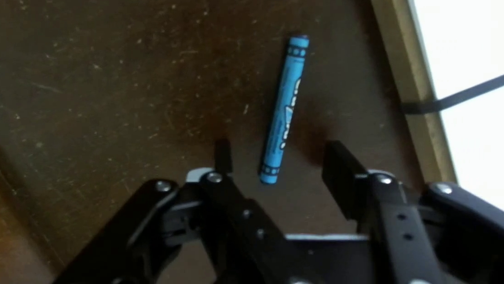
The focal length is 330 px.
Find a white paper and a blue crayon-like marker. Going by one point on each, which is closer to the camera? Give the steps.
White paper: at (464, 41), depth ≈ 13.9 cm
Blue crayon-like marker: at (284, 109), depth ≈ 16.3 cm
Compare the depths: 13.9 < 16.3
Closer to the camera: white paper
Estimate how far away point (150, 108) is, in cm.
16.5
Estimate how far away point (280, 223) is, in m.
0.19
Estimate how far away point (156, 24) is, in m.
0.15
